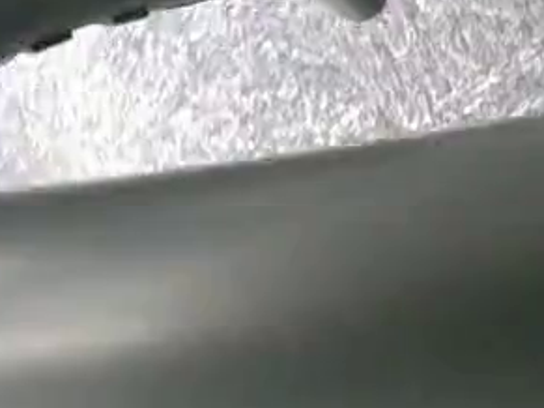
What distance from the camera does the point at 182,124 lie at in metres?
1.21

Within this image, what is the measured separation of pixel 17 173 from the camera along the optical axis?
1691 mm

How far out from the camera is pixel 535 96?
71.7cm

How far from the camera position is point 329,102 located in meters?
0.95

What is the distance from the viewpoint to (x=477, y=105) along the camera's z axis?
776mm

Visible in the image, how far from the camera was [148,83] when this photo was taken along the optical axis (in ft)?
4.12

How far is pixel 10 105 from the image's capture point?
1.66 m

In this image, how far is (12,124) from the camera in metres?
1.67
